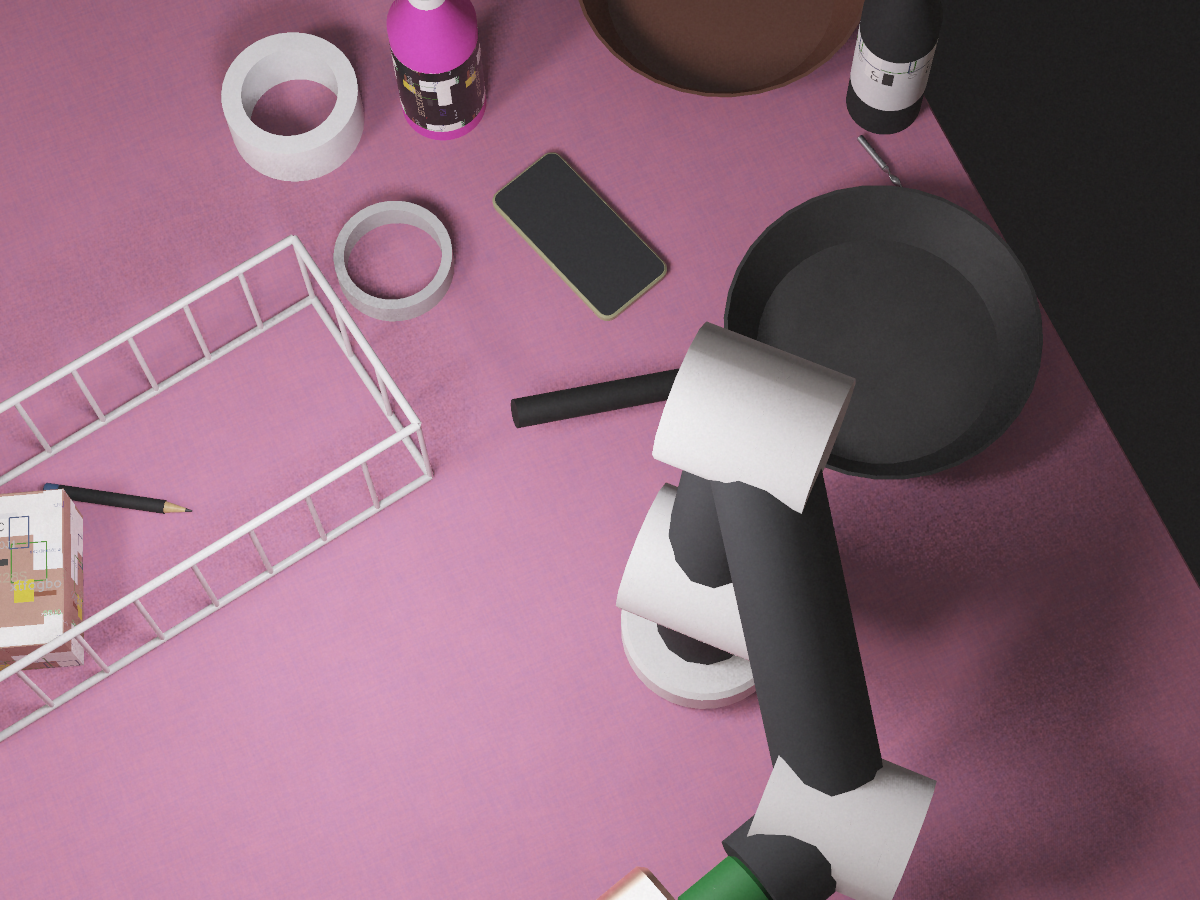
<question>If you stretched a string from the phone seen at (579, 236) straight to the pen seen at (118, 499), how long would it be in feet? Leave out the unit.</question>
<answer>1.3</answer>
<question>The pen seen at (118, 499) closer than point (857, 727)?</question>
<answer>No.</answer>
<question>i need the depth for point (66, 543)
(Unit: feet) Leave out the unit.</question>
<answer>5.5</answer>
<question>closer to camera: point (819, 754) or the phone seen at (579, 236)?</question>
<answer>point (819, 754)</answer>
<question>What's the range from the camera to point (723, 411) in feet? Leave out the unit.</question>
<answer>4.6</answer>
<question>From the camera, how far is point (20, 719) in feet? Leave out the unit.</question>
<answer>5.5</answer>
